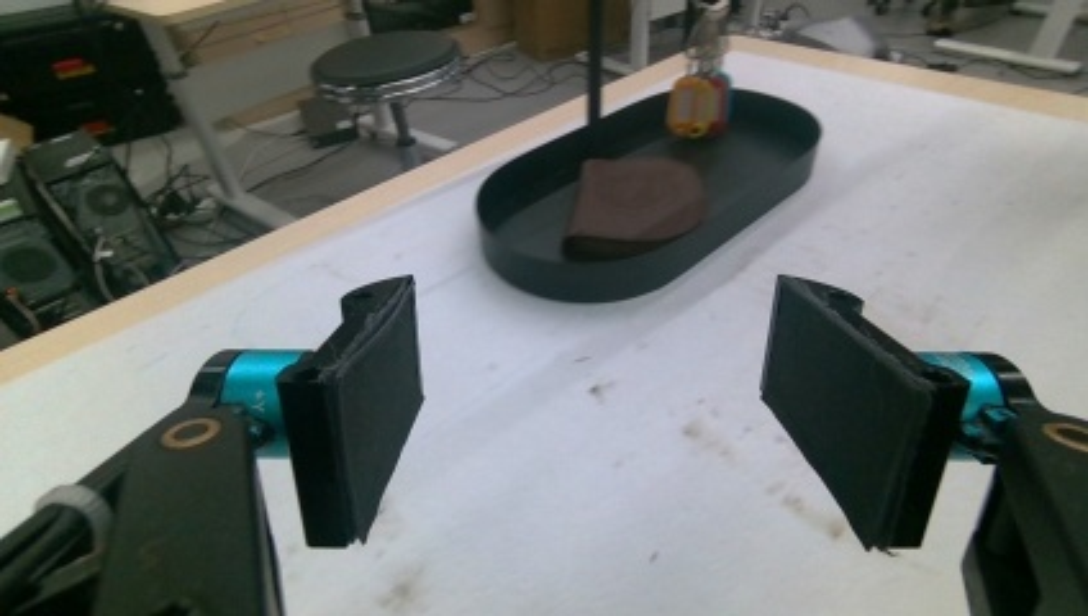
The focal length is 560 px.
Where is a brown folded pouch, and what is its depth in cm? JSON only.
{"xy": [640, 204], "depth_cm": 36.0}
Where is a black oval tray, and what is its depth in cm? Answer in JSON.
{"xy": [748, 209], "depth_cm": 36.8}
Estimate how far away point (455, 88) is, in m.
2.394
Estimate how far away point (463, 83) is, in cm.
243.9
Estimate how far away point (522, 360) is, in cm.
30.3
